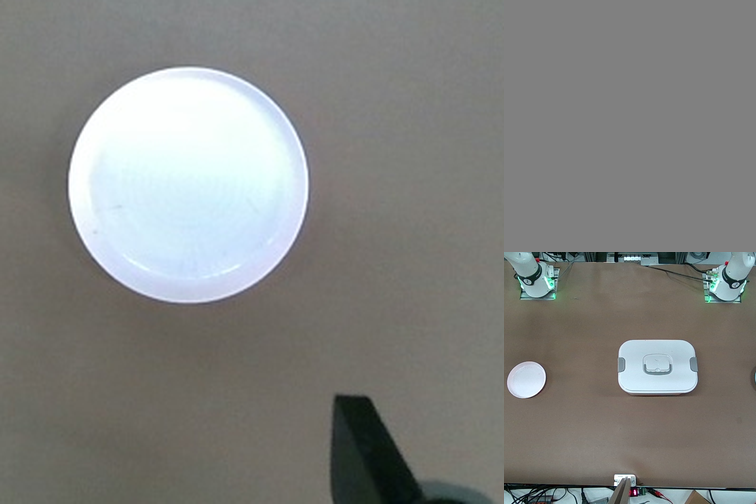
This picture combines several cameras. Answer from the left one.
the pink plate located at (189, 181) width:
187 mm.
